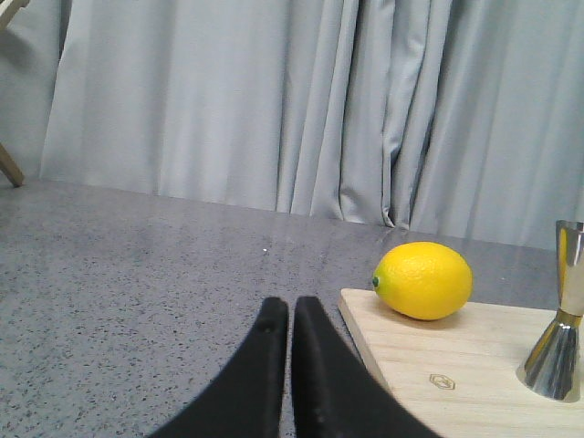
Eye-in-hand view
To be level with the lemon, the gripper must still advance 218mm.
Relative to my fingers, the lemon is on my right.
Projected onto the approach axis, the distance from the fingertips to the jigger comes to 149mm.
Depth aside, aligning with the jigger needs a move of 178mm right and 144mm down.
